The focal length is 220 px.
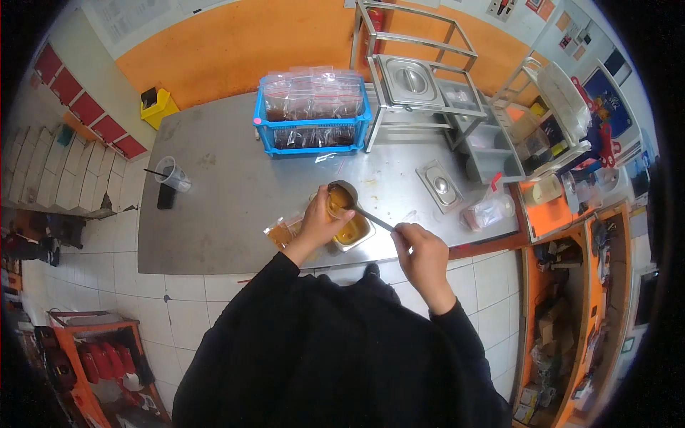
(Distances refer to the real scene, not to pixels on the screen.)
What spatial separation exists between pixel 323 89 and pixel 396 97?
8.08 inches

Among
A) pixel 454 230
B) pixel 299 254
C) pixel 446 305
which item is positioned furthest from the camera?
pixel 454 230

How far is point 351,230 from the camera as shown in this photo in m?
0.624

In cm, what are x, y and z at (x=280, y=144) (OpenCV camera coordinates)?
(-15.5, -22.1, 67.7)

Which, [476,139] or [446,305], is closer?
[446,305]

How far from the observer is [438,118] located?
0.722m

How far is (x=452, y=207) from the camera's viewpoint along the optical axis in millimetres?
651

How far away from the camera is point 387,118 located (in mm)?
825

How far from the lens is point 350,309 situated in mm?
366

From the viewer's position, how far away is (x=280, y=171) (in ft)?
2.247

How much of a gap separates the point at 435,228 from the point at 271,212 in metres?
0.513

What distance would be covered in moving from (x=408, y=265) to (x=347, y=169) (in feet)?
1.440

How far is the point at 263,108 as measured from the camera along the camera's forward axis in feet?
1.739

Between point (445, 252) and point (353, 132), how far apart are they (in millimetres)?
519

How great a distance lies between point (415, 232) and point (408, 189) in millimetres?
399

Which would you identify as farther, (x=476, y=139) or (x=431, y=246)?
(x=476, y=139)

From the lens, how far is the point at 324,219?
15.82 inches

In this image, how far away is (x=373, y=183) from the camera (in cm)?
66.8

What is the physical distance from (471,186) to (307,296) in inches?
27.42

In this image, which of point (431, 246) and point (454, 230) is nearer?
point (431, 246)

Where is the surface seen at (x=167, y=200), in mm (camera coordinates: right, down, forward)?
(-570, -46, 625)

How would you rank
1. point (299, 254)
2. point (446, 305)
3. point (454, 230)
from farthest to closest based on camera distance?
point (454, 230)
point (299, 254)
point (446, 305)

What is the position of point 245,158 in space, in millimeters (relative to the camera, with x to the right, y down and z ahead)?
(-282, -185, 691)
